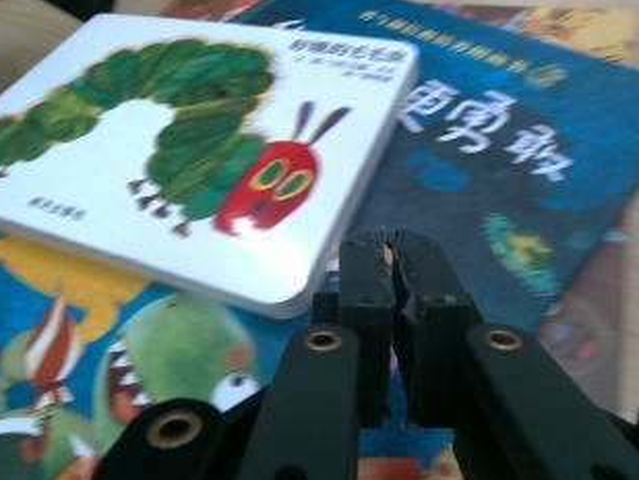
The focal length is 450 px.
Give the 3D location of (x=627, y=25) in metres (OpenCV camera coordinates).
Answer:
(0.141, -0.098, 0.196)

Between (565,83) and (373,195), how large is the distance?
0.091 m

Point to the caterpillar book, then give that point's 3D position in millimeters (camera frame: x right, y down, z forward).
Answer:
(168, 150), at (-56, -34, 173)

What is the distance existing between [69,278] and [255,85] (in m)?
0.101

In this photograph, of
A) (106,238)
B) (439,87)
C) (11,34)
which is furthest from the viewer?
(11,34)

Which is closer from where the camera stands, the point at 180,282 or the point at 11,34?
the point at 180,282

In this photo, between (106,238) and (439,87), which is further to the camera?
(439,87)

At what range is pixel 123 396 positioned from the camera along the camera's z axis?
0.133m

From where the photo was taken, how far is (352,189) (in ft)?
0.483

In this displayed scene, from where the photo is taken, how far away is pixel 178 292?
0.491ft

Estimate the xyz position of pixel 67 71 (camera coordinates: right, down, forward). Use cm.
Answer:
(-11.8, -7.9, 21.9)

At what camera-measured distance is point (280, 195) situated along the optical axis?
15.0cm

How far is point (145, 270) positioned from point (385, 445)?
0.301ft

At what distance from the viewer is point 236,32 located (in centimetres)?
21.2

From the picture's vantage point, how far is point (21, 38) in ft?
1.175

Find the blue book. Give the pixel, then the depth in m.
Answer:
(542,150), 0.154 m

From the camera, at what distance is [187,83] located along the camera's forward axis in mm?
195

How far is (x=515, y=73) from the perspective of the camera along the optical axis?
0.589 feet

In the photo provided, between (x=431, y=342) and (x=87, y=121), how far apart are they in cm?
18.0
